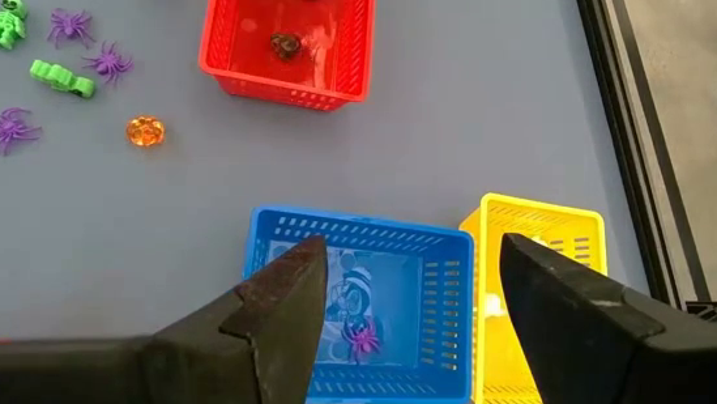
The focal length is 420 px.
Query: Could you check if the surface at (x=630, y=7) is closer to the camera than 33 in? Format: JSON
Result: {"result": false}
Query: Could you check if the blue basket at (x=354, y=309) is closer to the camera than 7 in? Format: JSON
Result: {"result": false}
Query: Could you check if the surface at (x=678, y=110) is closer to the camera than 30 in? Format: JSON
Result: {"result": false}
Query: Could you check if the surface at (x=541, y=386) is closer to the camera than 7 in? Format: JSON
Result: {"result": true}
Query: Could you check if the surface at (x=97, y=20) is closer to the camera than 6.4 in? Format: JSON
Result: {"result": false}
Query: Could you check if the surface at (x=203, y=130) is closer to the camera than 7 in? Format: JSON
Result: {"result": false}
